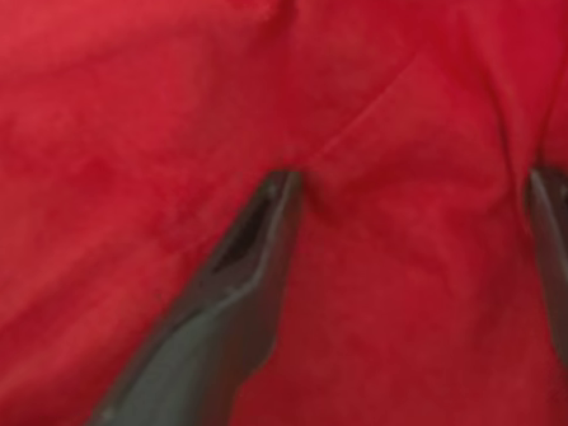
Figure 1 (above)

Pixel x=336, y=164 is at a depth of 4.2 inches.
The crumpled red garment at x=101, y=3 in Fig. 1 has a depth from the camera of 4.4 inches.
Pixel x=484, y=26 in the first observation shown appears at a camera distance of 3.7 inches.
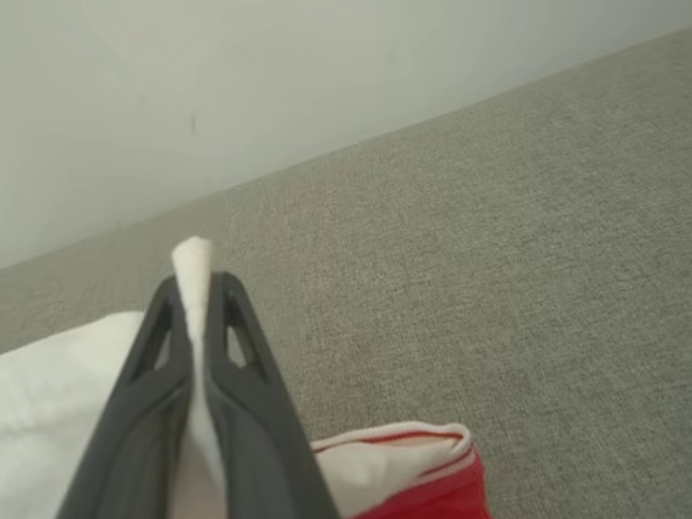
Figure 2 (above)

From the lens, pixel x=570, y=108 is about 12.8 inches away.
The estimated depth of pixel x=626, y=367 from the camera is 7.9 inches.
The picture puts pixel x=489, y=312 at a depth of 9.0 inches.
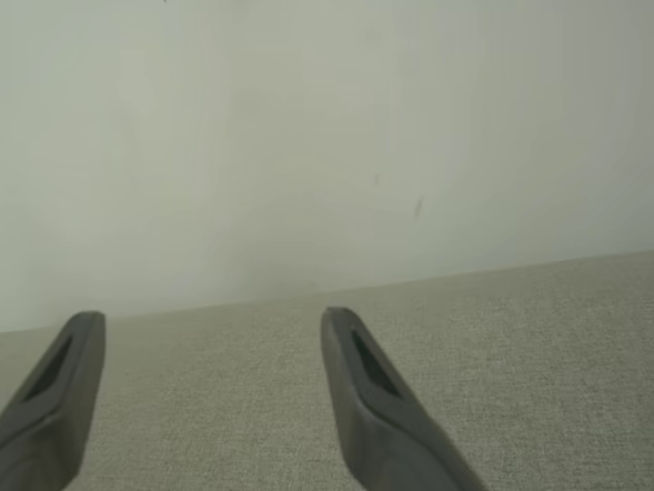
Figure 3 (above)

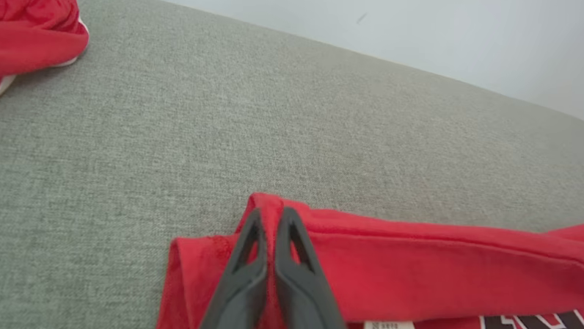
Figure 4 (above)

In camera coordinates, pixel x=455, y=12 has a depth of 22.9 inches.
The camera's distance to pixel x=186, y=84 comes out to 8.3 inches.
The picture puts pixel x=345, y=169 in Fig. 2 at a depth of 13.5 inches.
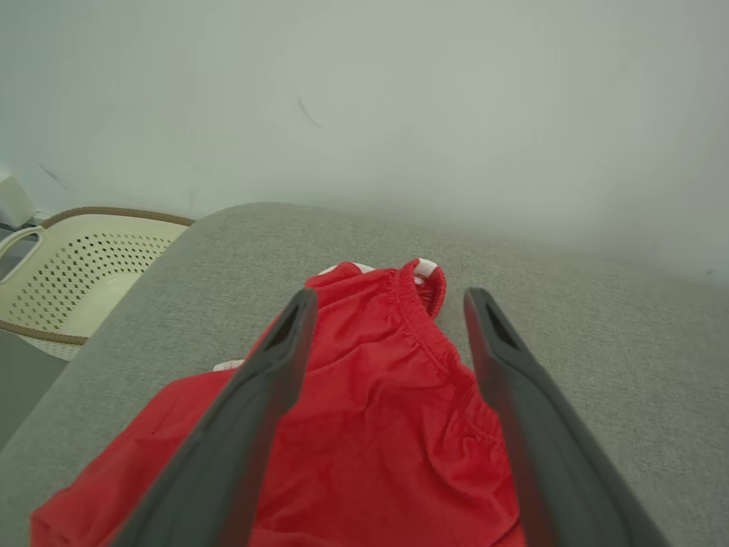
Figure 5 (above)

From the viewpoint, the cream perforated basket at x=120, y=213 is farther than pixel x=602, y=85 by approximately 10.8 inches.
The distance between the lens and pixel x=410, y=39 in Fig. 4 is 23.4 inches.
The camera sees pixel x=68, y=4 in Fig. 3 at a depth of 19.0 inches.
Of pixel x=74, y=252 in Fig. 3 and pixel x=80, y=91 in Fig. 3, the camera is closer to pixel x=80, y=91 in Fig. 3.
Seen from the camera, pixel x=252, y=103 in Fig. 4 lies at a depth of 8.7 inches.
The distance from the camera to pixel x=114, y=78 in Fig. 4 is 7.5 inches.
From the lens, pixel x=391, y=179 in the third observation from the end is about 20.0 inches away.
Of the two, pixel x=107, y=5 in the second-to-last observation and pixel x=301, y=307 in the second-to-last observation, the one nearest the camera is pixel x=301, y=307 in the second-to-last observation.
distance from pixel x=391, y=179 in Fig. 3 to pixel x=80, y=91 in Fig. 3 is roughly 12.4 inches
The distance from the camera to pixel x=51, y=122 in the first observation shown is 4.6 inches.
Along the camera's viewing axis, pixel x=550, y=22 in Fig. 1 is 3.6 inches out.
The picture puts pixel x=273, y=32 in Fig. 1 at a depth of 4.3 inches.
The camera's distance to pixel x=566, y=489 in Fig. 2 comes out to 7.0 inches.
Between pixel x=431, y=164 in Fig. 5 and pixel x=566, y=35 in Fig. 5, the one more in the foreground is pixel x=566, y=35 in Fig. 5.
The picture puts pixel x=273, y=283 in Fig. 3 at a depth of 22.4 inches.
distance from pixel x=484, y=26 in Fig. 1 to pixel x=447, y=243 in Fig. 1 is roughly 1.4 inches
